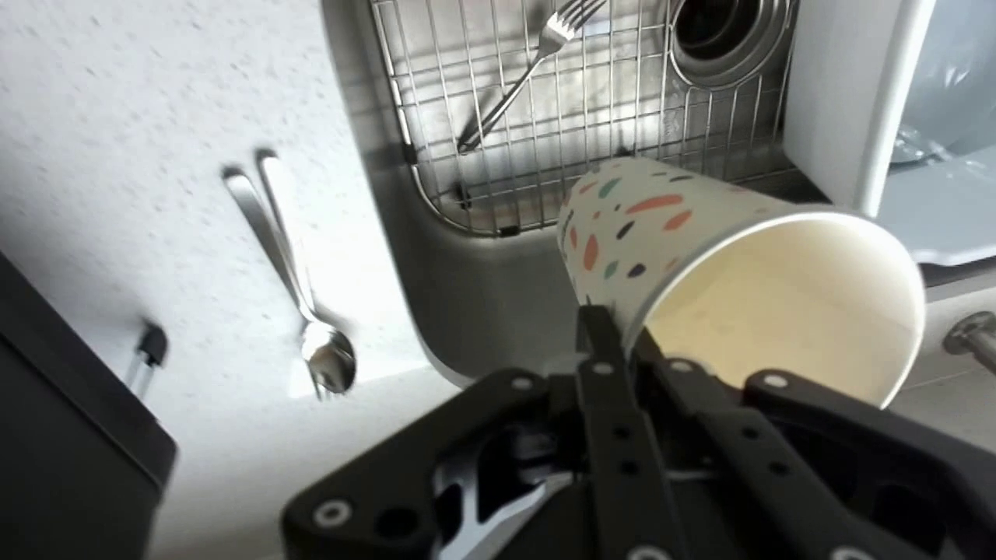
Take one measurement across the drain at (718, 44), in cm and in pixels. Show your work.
Real span ≈ 12.5 cm
Edge pixels: (668, 44), (787, 44)
Span in pixels = 787 − 668 = 119 px
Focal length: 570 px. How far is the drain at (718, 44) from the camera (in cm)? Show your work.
Distance = focal length × real span ÷ span in pixels = 570 × 12.5 ÷ 119 = 59.9 cm
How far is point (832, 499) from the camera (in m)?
0.079
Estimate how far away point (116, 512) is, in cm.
27.6
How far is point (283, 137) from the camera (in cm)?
30.1
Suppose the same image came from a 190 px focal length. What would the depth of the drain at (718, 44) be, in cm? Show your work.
Distance = focal length × real span ÷ span in pixels = 190 × 12.5 ÷ 119 = 20.0 cm
